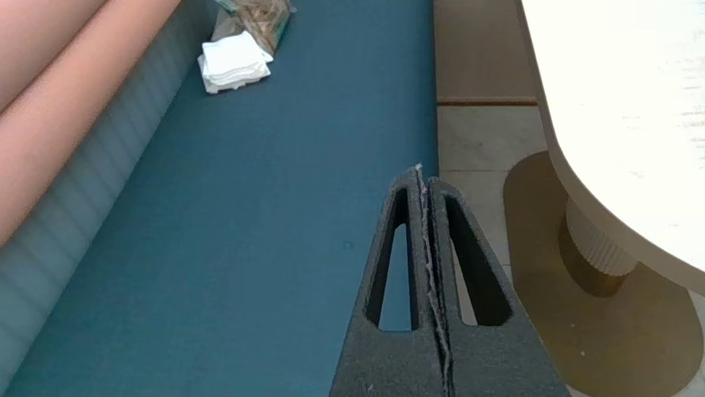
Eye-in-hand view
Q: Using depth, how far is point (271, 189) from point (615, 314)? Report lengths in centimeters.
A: 82.0 cm
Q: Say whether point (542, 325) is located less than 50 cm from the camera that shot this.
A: no
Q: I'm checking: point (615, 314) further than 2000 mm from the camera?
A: no
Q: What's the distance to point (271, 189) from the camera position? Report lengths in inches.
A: 31.7 in
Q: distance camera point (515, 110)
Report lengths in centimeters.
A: 163.0 cm
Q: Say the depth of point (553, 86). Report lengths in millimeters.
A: 411 mm
